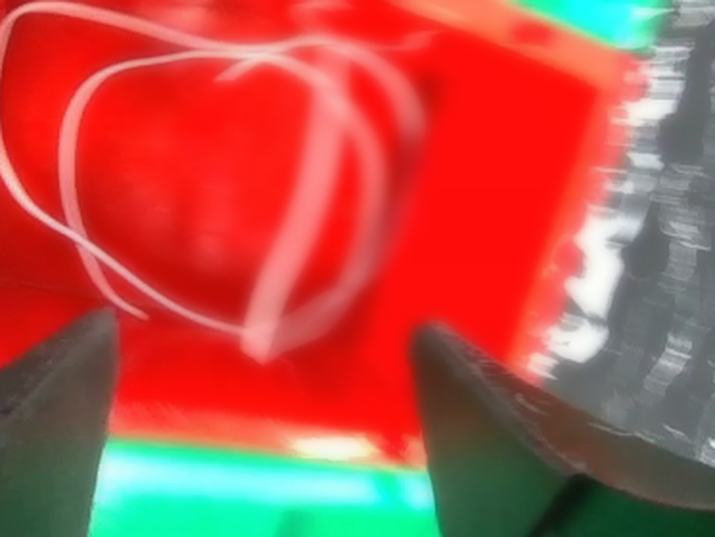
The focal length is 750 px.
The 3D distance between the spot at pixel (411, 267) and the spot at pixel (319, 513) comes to 9.4 centimeters.
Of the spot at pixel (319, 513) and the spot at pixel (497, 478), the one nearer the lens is the spot at pixel (497, 478).
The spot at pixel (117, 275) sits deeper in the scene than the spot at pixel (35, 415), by 13.9 centimeters.
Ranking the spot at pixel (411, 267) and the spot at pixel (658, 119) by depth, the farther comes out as the spot at pixel (658, 119).
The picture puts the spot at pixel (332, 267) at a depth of 26.5 centimeters.
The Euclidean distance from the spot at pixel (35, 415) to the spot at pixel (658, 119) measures 29.3 centimeters.
